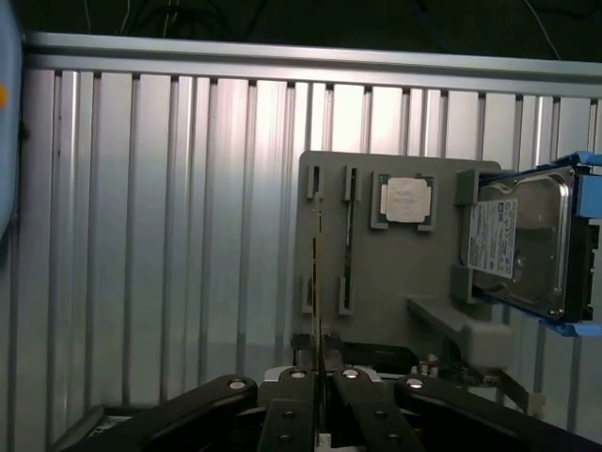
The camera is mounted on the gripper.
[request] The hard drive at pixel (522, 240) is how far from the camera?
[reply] 0.271 metres or so.
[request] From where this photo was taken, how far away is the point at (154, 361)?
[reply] 0.385 metres or so.
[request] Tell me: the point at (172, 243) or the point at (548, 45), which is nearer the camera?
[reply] The point at (172, 243) is closer.
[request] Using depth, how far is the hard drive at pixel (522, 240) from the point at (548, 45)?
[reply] Roughly 1.319 metres.
